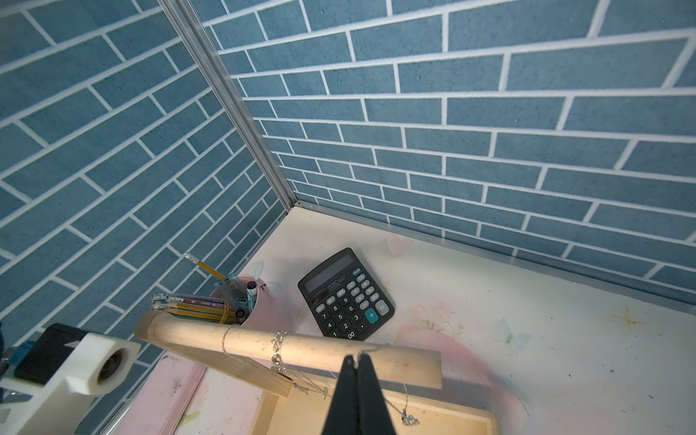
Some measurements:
The black calculator has a depth from the camera of 41.6 centimeters.
To grasp the black calculator, the gripper must open about 12.0 centimeters.
